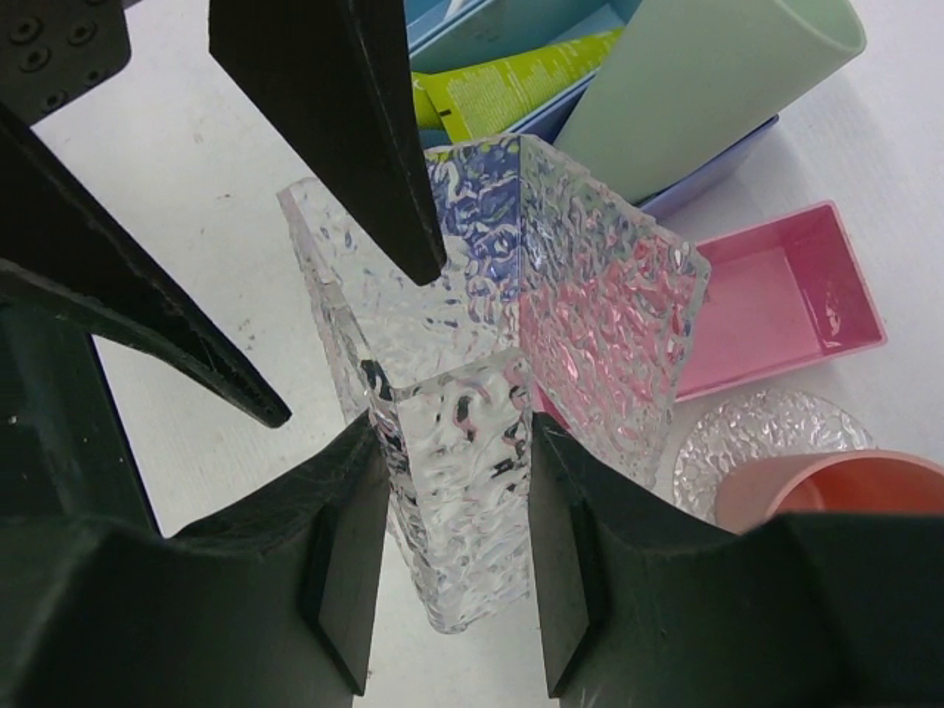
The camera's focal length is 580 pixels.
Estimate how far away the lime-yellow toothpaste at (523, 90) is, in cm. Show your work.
Real span: about 3.5 cm
Endpoints: (516, 55), (529, 116)
Span in pixels = sqrt((529 - 516)^2 + (116 - 55)^2) = 62 px
Depth = focal length * real span / span in pixels = 580 * 3.5 / 62 = 32.7 cm
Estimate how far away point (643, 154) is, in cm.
27.5
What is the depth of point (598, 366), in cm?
18.1
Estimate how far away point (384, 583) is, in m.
0.373
